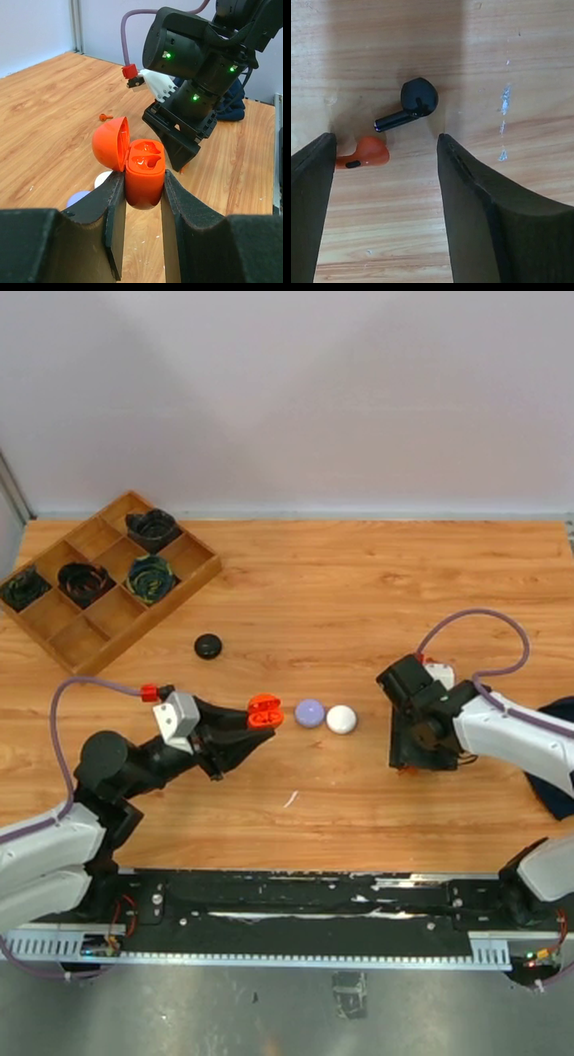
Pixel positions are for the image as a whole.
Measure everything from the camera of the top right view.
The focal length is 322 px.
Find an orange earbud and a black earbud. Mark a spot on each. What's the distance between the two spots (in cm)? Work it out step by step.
Orange earbud: pixel (363, 153), depth ≈ 14.8 cm
Black earbud: pixel (409, 103), depth ≈ 13.4 cm
Difference in the image plane ≈ 3.1 cm
Depth difference = 14.8 − 13.4 = 1.4 cm
Straight-line distance = √(difference in the image plane² + depth difference²) = √(3.1² + 1.4²) = 3.4 cm
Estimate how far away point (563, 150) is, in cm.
16.0
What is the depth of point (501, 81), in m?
0.140
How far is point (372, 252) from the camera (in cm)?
19.6
